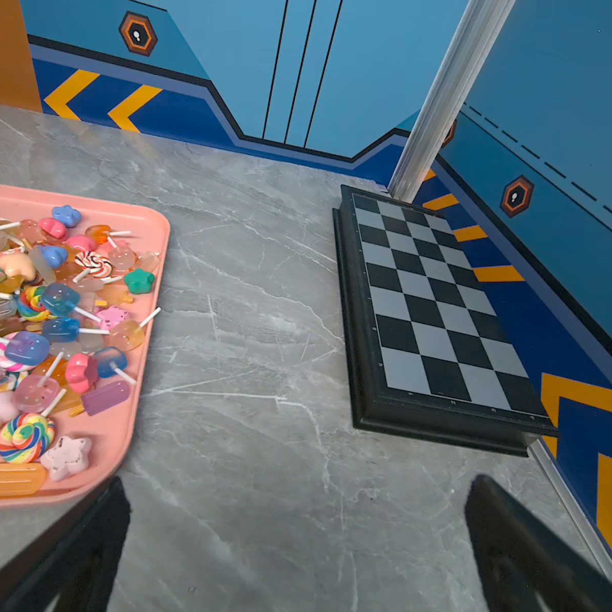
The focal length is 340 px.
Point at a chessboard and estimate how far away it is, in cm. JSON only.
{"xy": [437, 377], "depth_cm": 27.5}
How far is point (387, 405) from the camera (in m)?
0.25
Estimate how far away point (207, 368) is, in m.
0.27
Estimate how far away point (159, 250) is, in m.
0.34
